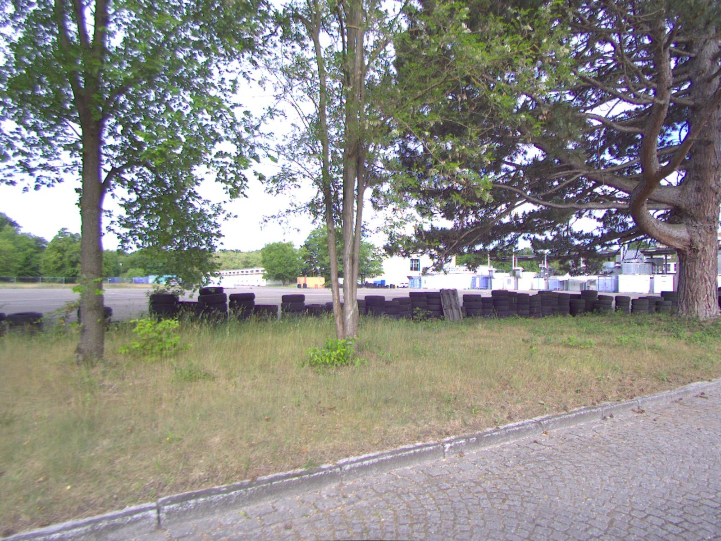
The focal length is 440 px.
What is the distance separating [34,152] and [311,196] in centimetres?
395

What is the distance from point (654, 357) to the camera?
728 cm

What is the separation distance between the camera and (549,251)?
66.2 feet

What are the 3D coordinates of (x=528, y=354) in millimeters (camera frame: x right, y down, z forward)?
(2552, 1224, 6657)

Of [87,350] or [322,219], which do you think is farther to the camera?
[322,219]

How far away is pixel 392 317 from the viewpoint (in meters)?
11.8

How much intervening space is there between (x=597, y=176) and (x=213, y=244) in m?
11.6

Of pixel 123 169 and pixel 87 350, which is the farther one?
pixel 123 169

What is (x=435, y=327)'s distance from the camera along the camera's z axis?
10978 mm

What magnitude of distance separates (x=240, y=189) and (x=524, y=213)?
43.1 ft

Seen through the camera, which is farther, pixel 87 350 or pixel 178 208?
pixel 178 208

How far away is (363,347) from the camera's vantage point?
24.4ft

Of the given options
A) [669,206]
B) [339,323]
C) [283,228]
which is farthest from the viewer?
[669,206]

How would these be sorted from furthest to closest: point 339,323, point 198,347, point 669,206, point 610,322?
point 669,206, point 610,322, point 198,347, point 339,323

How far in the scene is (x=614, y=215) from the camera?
19.6 m

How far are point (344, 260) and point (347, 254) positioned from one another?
0.11 metres

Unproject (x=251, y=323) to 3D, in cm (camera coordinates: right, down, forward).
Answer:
(-240, 112, 979)

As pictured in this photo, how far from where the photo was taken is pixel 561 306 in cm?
1849

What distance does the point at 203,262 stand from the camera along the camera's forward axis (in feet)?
30.7

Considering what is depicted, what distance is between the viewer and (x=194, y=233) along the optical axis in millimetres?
9755

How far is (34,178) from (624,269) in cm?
8016

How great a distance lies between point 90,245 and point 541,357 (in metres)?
6.61

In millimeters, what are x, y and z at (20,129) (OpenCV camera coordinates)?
(-4204, -1677, 5613)
